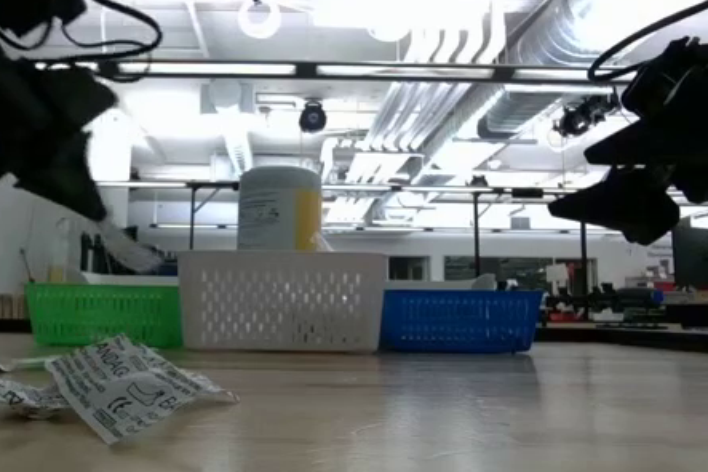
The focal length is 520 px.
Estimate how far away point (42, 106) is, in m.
0.437
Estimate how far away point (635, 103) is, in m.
0.421
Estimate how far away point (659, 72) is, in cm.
38.8
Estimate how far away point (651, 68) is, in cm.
39.1
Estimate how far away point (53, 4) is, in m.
0.424
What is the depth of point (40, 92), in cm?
44.5
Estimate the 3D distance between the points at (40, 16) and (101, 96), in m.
0.094
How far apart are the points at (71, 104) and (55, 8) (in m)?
0.108
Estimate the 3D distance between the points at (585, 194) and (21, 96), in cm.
46.4
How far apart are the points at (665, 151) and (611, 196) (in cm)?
9.3
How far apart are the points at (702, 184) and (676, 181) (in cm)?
1.6
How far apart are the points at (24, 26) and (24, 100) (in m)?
0.059
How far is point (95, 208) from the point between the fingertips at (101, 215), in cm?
1.3
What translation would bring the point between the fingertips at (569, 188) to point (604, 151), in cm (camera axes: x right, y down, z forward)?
0.3, -1.9, -3.8
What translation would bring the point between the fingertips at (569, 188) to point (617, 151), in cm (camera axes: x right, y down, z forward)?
0.9, -1.8, -4.1
